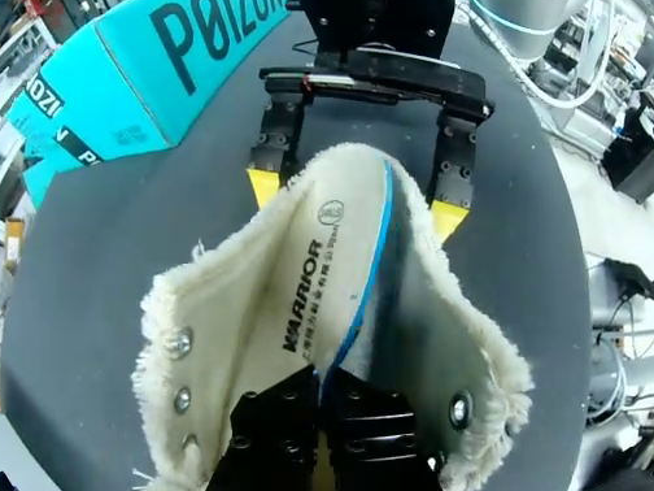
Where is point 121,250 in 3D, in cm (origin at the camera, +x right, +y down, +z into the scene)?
(-17.4, -0.1, 18.6)

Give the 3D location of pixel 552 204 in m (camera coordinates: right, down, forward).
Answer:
(0.187, -0.039, 0.170)

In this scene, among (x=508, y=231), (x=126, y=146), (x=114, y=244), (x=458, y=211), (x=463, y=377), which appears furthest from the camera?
(x=126, y=146)

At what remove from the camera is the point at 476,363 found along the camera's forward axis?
5.9cm

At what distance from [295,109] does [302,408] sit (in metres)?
0.146

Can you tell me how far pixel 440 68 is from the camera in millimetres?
112

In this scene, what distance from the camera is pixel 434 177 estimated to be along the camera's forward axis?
0.427 feet

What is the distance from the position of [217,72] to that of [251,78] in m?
0.040

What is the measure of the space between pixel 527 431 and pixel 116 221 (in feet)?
1.196

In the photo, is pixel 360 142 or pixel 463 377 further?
pixel 360 142

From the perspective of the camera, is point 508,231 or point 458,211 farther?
point 508,231

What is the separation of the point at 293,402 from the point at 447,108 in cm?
15.1

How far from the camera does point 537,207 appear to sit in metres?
0.170

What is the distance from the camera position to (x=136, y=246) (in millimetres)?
185

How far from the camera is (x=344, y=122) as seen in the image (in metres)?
0.214

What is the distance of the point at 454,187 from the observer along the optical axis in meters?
0.125

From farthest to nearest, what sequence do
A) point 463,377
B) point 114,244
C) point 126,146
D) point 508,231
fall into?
point 126,146 → point 114,244 → point 508,231 → point 463,377

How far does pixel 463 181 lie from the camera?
125mm

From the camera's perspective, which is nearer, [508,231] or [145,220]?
[508,231]

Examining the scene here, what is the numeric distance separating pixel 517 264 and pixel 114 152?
38.6cm

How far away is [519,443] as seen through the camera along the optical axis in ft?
0.342

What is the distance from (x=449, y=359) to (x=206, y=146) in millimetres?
242

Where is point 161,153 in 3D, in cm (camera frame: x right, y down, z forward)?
(-16.3, -9.5, 22.8)
